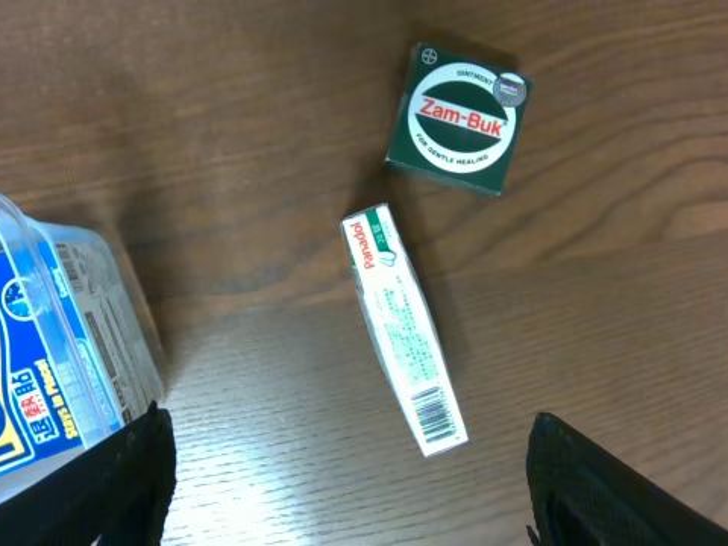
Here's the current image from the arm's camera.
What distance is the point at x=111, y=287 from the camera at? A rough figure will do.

10 in.

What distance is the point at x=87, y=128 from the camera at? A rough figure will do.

10 in.

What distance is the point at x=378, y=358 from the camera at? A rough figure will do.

11 in.

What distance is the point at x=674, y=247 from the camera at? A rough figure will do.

12 in.

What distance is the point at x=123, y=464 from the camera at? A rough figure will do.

3 in.

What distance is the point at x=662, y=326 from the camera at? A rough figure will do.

12 in.

